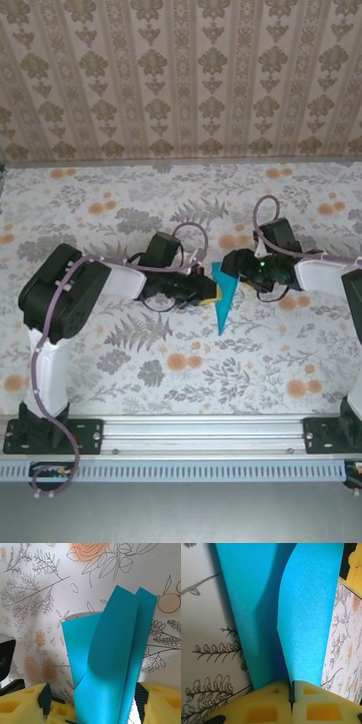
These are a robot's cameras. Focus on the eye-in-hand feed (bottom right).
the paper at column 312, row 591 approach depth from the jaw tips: 13 mm
